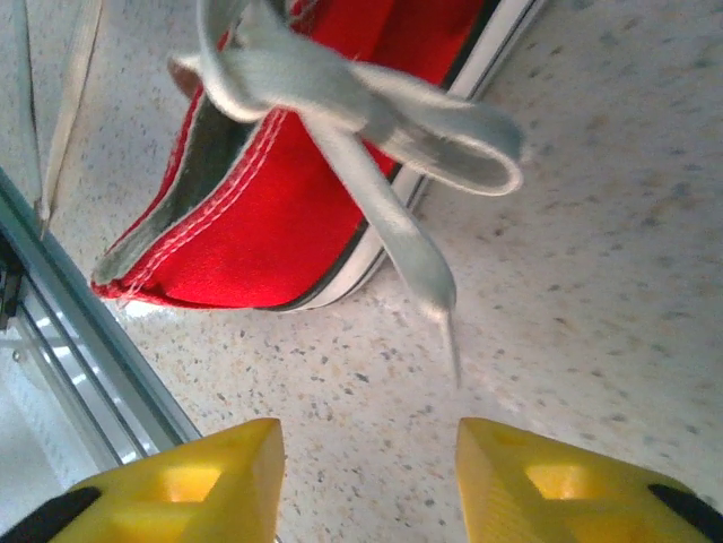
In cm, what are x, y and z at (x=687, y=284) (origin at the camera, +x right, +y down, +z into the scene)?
(7.8, 0.2, 10.5)

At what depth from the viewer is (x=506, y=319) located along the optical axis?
13.1 centimetres

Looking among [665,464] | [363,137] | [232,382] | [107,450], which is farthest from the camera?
[107,450]

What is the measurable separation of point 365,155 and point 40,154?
30.4cm

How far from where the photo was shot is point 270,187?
10.9cm

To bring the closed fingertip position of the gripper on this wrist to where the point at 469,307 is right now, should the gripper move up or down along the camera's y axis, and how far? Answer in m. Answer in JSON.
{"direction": "up", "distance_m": 0.025}

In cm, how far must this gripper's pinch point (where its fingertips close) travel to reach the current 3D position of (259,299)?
5.8

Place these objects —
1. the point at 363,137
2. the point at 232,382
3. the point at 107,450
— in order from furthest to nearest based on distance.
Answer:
the point at 107,450 → the point at 232,382 → the point at 363,137

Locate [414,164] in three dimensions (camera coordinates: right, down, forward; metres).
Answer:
(0.011, -0.024, 0.094)

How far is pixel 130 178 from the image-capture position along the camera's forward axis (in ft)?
0.771

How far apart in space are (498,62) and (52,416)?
1.250 ft

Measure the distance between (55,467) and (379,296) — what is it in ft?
1.103

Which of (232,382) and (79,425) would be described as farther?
(79,425)

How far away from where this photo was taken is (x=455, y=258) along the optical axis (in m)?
0.138

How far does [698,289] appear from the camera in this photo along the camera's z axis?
0.341 ft

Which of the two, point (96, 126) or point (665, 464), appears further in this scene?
point (96, 126)

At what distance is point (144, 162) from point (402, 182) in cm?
16.5

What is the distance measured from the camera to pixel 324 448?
178 mm

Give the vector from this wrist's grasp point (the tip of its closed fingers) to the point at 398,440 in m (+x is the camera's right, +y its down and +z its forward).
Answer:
(0.011, 0.024, 0.064)

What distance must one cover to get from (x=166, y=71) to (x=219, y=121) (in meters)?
0.125

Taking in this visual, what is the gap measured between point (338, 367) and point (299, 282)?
0.052 metres

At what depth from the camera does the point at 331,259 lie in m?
0.127

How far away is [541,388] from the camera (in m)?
0.127

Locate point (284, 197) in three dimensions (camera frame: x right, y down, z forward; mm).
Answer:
(-20, -20, 111)

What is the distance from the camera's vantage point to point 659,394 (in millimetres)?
111

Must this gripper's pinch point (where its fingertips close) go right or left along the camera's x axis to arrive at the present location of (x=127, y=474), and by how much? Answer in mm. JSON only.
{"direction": "left", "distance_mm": 38}

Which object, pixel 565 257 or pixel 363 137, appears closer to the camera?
pixel 363 137
